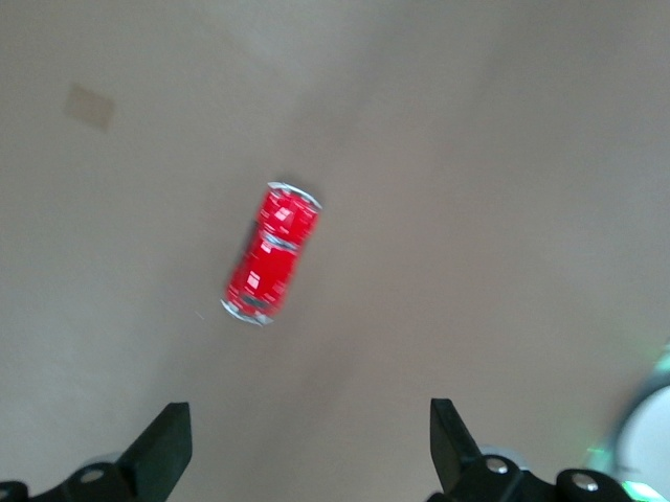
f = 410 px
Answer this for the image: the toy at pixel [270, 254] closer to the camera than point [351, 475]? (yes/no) yes
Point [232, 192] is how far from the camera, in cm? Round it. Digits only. 32
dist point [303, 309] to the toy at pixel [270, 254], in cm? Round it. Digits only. 6
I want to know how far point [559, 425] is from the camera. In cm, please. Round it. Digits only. 47
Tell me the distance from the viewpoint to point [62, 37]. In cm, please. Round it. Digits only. 27
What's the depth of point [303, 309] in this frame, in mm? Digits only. 360
